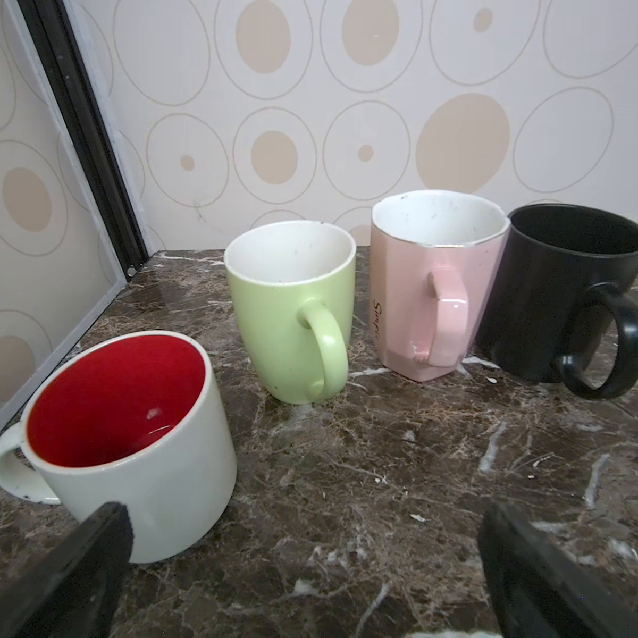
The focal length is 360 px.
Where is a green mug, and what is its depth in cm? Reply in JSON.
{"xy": [290, 262], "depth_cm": 26.2}
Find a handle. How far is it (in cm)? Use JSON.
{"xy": [630, 320], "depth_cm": 19.4}
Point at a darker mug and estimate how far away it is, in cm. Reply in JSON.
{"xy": [573, 255], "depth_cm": 20.9}
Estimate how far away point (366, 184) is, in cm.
45.1
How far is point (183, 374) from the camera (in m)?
0.21
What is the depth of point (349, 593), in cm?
17.1
